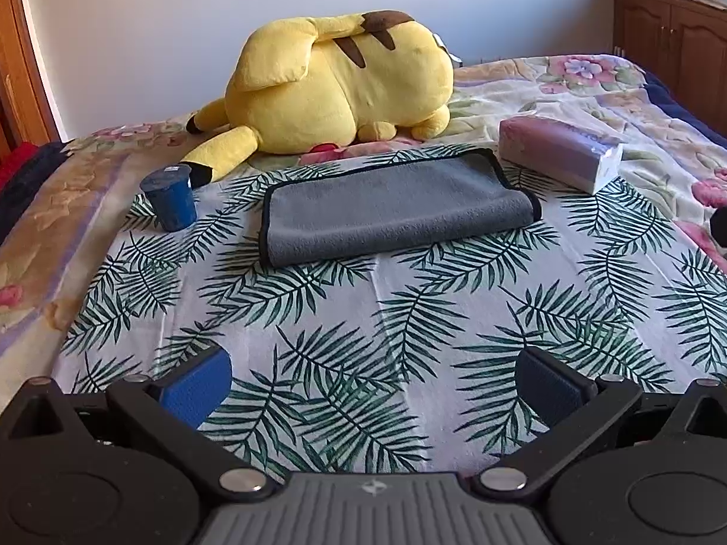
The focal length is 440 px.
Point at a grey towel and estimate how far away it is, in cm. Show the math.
Location: (416, 203)
Endpoints: (261, 228), (511, 187)
Size in pixels = √((511 − 261)² + (228 − 187)²) = 253 px
Real size ≈ 29.2 cm
Distance = focal length × real size / size in pixels = 440 × 29.2 / 253 = 50.8 cm
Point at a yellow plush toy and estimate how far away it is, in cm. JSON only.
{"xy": [311, 83], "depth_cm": 65.1}
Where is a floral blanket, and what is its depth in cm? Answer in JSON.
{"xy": [5, 331], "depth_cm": 37.3}
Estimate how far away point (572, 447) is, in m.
0.067
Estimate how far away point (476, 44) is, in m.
1.645
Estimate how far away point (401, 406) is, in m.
0.295
